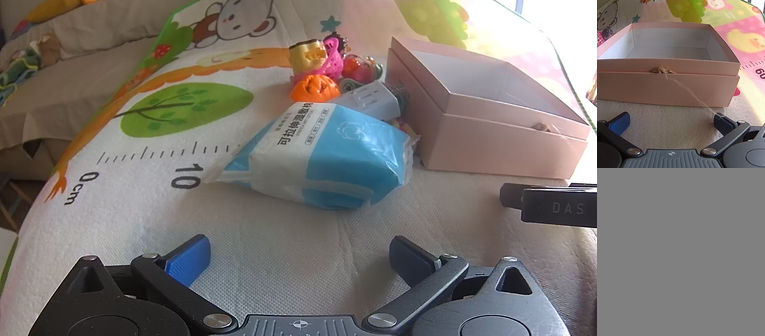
The real-world distance between the surface at 638,124 and the open pink cardboard box at 661,85 is approximately 5.4 cm.
Of the surface at 646,28 and the surface at 638,124, the camera is farther from the surface at 646,28.
Between the open pink cardboard box at 661,85 and the surface at 757,10, the one that comes first in depth is the open pink cardboard box at 661,85.
The real-world distance between the surface at 644,93 and the surface at 623,20 is approximately 52.4 cm.
The photo places the surface at 644,5 at a depth of 46.4 cm.
Comparing the surface at 644,93 with the surface at 623,20, the nearer to the camera is the surface at 644,93.
